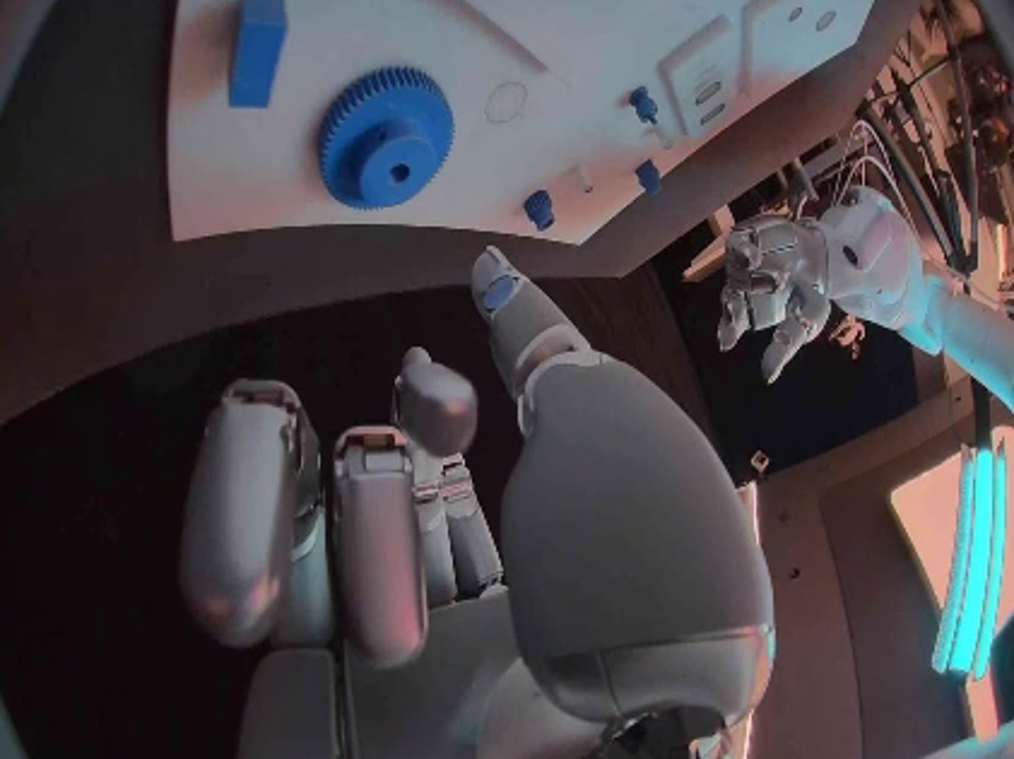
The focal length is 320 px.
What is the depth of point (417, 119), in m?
0.106
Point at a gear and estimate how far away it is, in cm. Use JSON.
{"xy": [381, 133], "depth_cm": 10.0}
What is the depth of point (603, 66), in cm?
13.3
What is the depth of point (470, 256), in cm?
28.5
